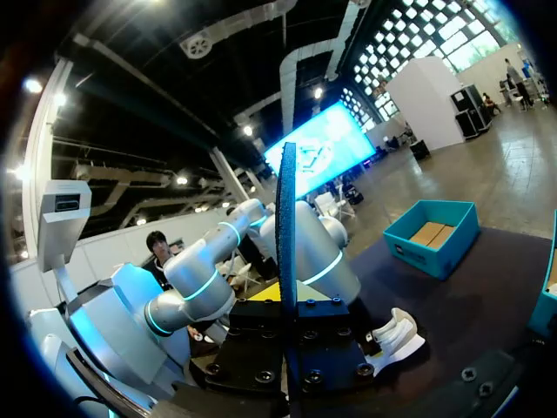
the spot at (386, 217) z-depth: 2.960 meters.
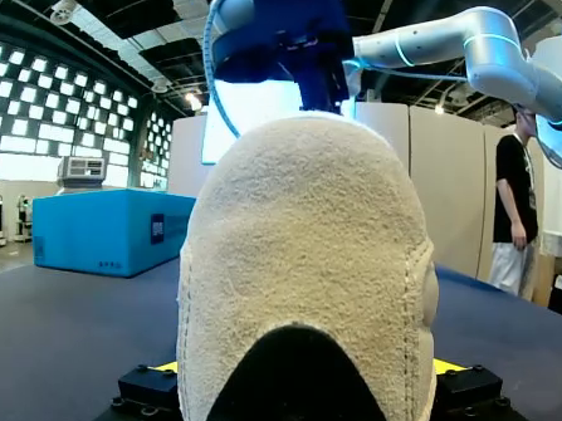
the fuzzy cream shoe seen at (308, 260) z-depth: 0.055 meters.
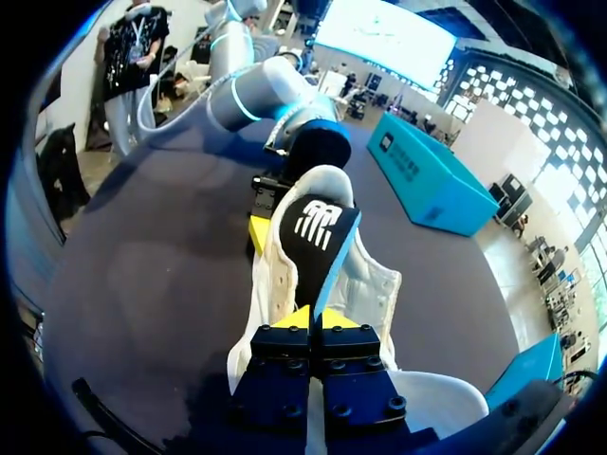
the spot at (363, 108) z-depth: 4.035 meters.
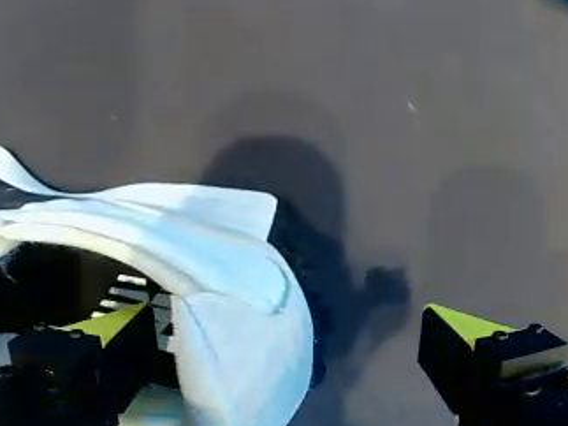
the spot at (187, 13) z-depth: 0.161 meters.
